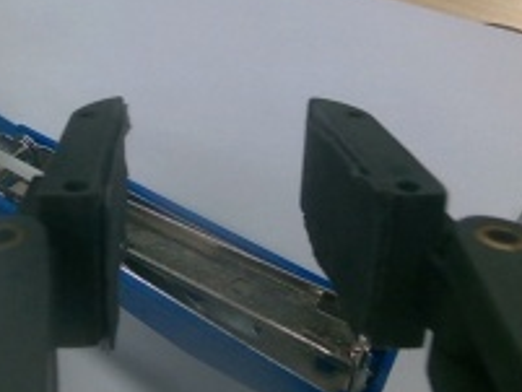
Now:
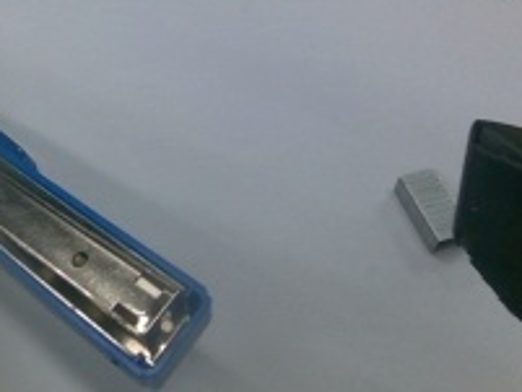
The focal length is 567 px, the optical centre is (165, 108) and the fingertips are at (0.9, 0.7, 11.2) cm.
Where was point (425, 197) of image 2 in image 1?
out of view
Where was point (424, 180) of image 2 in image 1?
out of view
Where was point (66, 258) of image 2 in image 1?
[224, 286]
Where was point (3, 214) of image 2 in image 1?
[136, 241]
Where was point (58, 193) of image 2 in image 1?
[185, 214]
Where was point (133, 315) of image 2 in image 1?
[325, 344]
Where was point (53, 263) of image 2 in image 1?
[213, 290]
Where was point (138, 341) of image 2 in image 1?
[336, 375]
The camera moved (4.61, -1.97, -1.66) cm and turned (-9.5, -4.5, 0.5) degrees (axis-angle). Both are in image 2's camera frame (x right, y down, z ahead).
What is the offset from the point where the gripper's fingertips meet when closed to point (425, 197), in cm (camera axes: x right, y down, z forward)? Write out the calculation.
In image 1: out of view, so can't triangulate
Estimated depth ≈ 17.4 cm
Right of the camera = (x − centre x) × depth / focal length = (425 − 165) × 17.4 / 567 = 8.0 cm
Down from the camera = (y − centre y) × depth / focal length = (197 − 108) × 17.4 / 567 = 2.7 cm
Offset = (right, down, depth) − fingertips = (8.0, 2.7, 17.4) − (0.9, 0.7, 11.2) = (7.1, 2.0, 6.2) cm
Is that point where the fingertips would close? no
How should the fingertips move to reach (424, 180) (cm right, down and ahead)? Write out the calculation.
In image 1: out of view, so can't triangulate
Estimated depth ≈ 17.9 cm
Right of the camera = (x − centre x) × depth / focal length = (424 − 165) × 17.9 / 567 = 8.2 cm
Down from the camera = (y − centre y) × depth / focal length = (180 − 108) × 17.9 / 567 = 2.3 cm
Offset = (right, down, depth) − fingertips = (8.2, 2.3, 17.9) − (0.9, 0.7, 11.2) = (7.3, 1.6, 6.7) cm
Is that point where the fingertips would close? no
